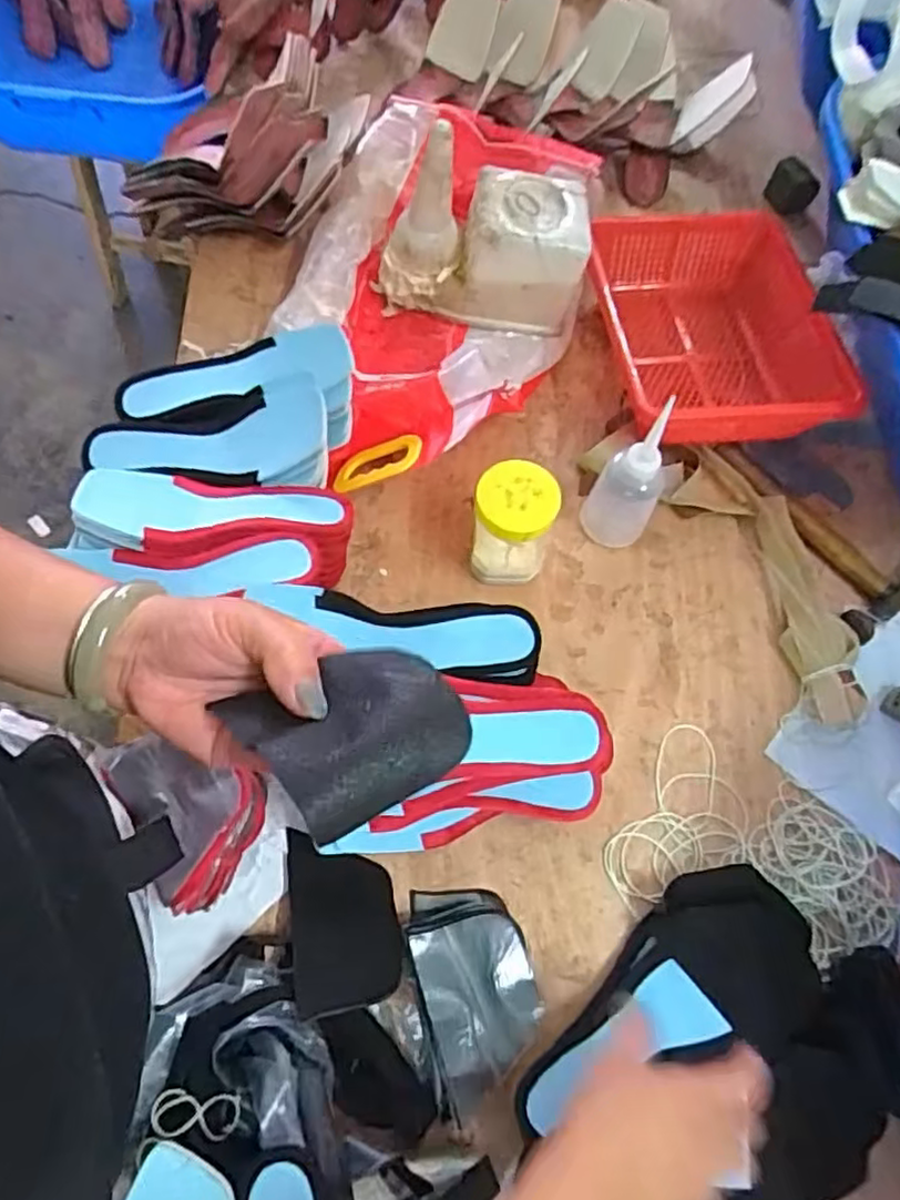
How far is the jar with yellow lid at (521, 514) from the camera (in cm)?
65.2
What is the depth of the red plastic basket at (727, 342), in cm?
77.2
